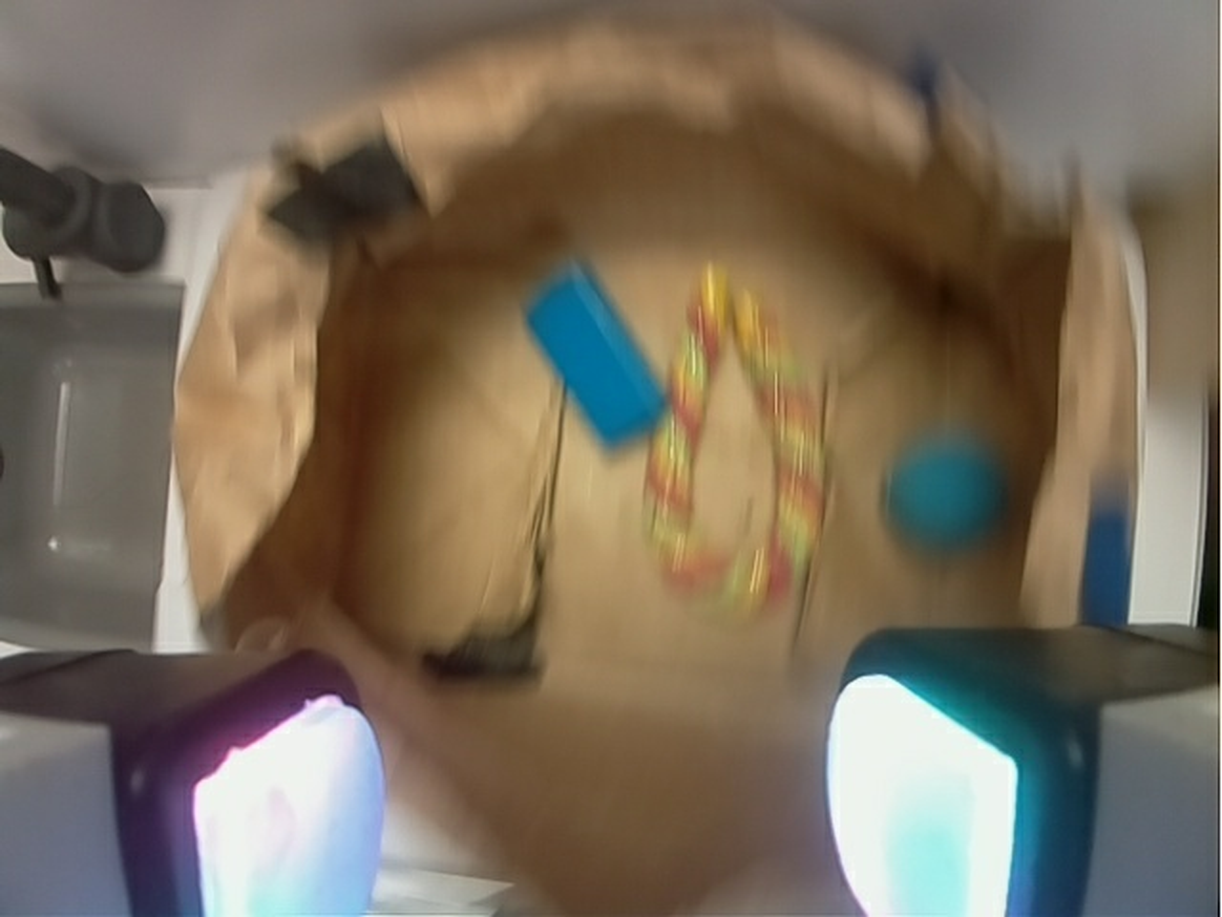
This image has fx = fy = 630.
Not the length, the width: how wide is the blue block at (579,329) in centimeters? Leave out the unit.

3.0

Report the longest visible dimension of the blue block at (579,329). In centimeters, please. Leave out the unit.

6.7

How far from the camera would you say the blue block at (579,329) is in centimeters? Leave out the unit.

23.2

